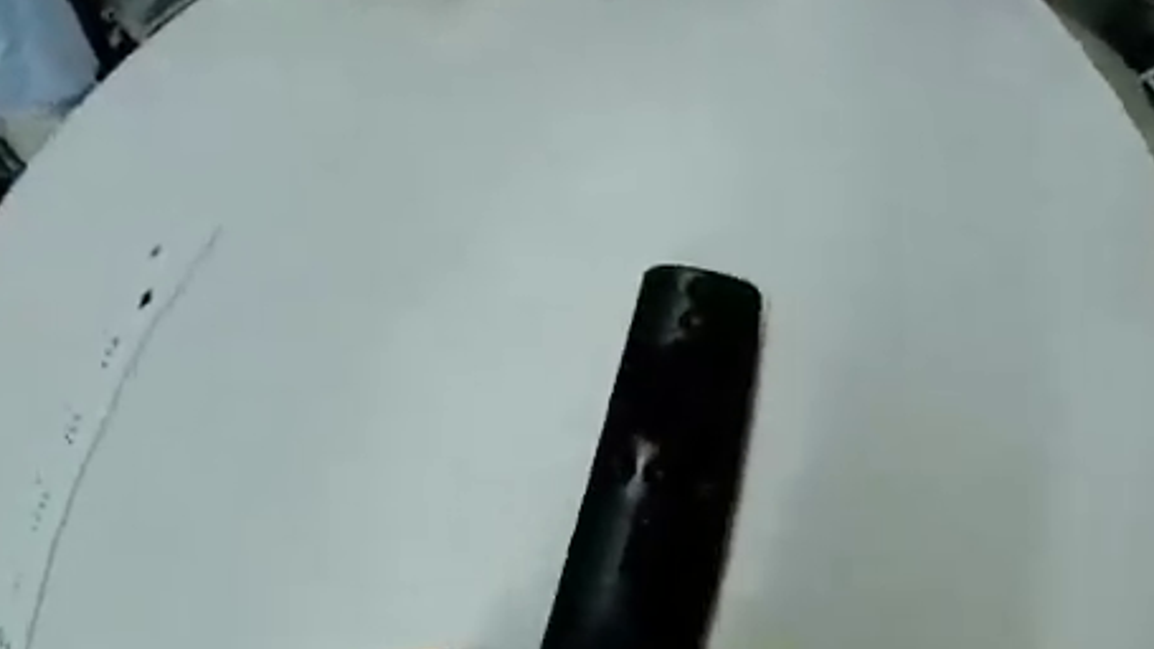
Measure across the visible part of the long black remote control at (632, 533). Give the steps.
Physical span ~ 3.9 cm
Edge pixels: (579, 518), (723, 559)
Span in pixels = sqrt((723 - 579)**2 + (559 - 518)**2) = 150 px
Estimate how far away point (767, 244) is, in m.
0.181
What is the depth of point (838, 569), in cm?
13.4
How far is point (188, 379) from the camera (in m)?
0.178
